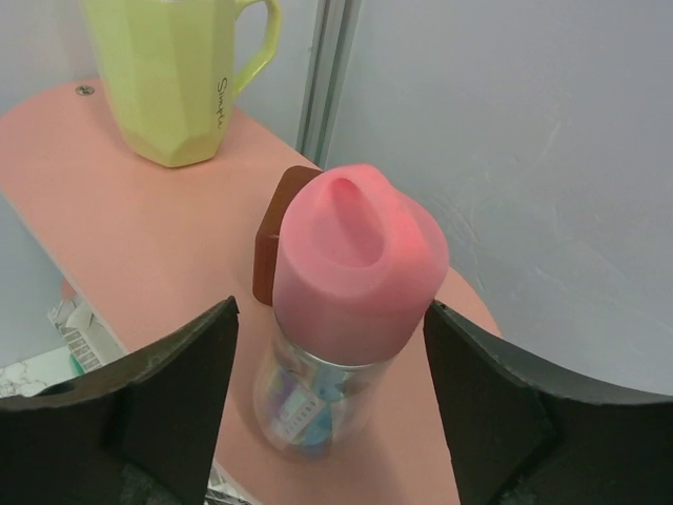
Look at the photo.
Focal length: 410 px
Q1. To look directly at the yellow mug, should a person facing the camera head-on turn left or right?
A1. Right.

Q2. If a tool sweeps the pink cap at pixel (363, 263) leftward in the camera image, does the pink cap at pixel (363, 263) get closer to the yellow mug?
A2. Yes.

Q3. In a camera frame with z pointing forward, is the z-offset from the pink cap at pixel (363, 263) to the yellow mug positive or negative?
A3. Positive.

